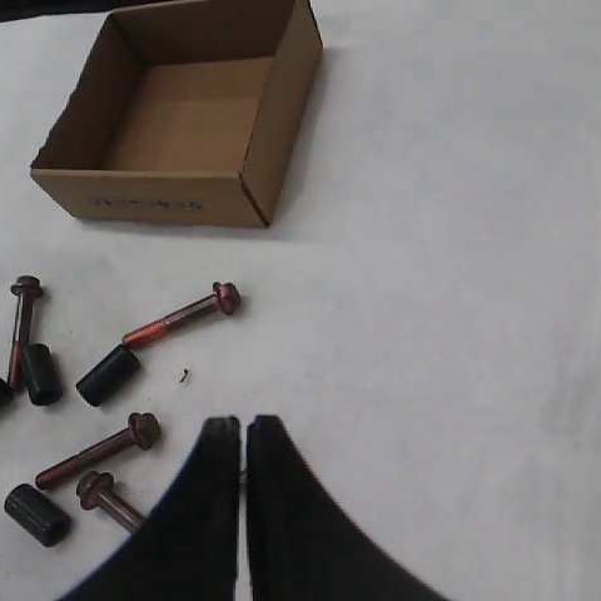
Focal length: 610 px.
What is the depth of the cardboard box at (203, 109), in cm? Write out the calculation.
Real span ≈ 16.0 cm
Opposite edges: (68, 103), (302, 114)
Apparent span = √((302 − 68)² + (114 − 103)²) = 234 px
Distance = focal length × real span / apparent span = 610 × 16.0 / 234 = 41.7 cm
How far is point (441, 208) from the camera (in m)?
0.329
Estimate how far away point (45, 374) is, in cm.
35.1
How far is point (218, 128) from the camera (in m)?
0.414
